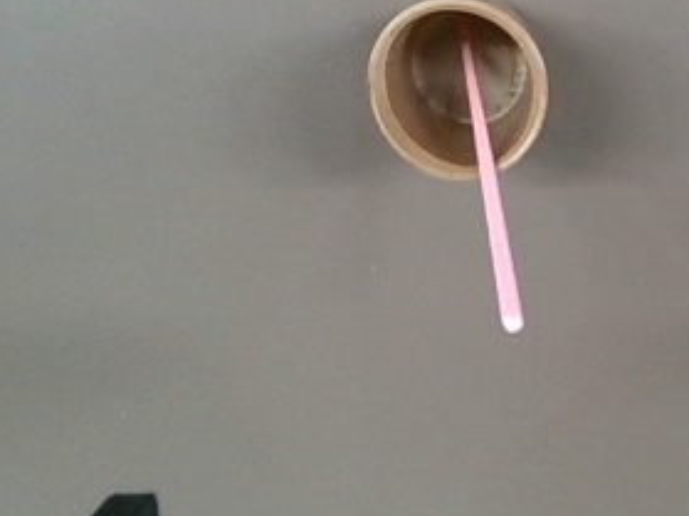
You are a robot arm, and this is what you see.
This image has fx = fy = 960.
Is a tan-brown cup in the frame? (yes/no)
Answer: yes
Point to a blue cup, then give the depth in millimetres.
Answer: not in this picture
